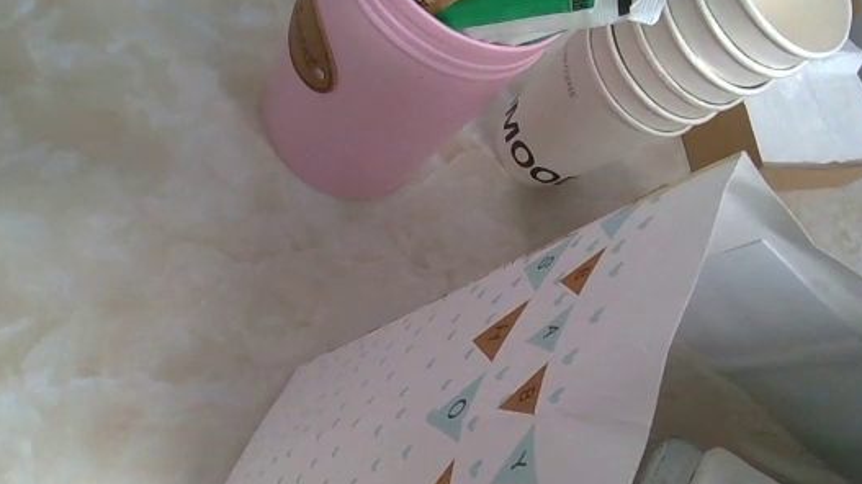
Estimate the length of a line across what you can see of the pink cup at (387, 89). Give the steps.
True span ≈ 9.2 cm
Edge pixels: (290, 31), (456, 131)
Span in the image = √((456 − 290)² + (131 − 31)²) = 194 px
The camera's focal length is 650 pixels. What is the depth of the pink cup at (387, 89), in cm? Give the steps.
Distance from the camera = focal length × true span / span in the image = 650 × 9.2 / 194 = 30.8 cm
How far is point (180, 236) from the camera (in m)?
0.340
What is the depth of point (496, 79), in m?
0.275
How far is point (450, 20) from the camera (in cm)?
24.1
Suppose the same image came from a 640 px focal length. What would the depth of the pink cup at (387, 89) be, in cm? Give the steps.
Distance from the camera = focal length × true span / span in the image = 640 × 9.2 / 194 = 30.4 cm
